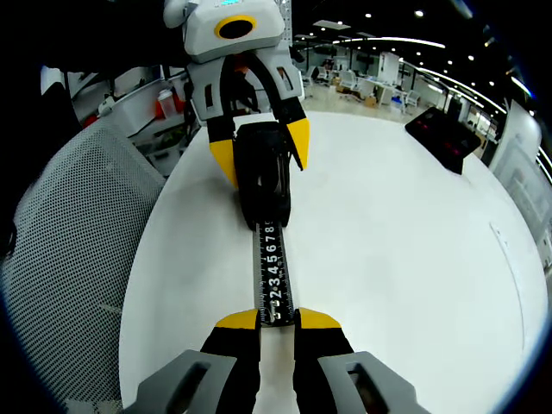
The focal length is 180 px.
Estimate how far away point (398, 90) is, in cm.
268.3
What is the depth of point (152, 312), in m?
0.12
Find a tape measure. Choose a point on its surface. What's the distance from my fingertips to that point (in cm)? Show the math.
Where the fingertips would meet: pixel (283, 303), depth ≈ 12.5 cm
Tape measure: pixel (274, 301), depth ≈ 11.9 cm
Forward = object depth - fingertip depth = 11.9 - 12.5 = -0.6 cm
Right of the fingertips ≈ -0.6 cm
Down from the fingertips ≈ -0.4 cm
Distance = sqrt(forward^2 + right^2 + down^2) = sqrt((-0.6)^2 + (-0.6)^2 + (-0.4)^2) = 0.9 cm
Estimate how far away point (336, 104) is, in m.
2.69
